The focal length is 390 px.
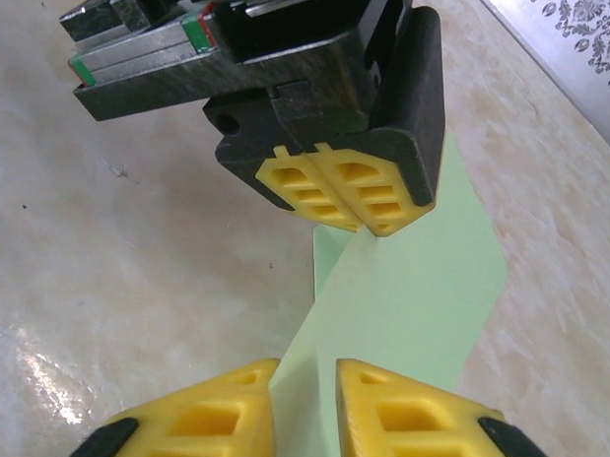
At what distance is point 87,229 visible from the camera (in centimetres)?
13.7

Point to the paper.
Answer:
(426, 287)

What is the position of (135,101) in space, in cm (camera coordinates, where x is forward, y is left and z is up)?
(8.8, 3.9, 2.9)

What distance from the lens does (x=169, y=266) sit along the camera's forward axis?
14.5 cm

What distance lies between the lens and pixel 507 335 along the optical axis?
0.21 meters

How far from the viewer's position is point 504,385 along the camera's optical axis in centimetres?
19.6

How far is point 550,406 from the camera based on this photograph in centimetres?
20.4

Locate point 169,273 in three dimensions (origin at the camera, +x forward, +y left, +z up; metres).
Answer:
(0.144, 0.050, -0.017)

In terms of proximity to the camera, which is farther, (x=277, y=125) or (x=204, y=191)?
(x=204, y=191)

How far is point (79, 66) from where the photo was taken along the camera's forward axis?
86mm

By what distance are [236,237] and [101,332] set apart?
2.43 inches

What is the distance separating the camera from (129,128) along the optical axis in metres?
0.17

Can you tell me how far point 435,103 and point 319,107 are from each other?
39 mm

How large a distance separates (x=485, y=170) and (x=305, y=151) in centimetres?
24.4

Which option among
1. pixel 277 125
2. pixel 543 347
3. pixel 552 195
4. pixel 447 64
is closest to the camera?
pixel 277 125

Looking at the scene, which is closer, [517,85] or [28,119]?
[28,119]

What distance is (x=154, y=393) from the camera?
12.3cm
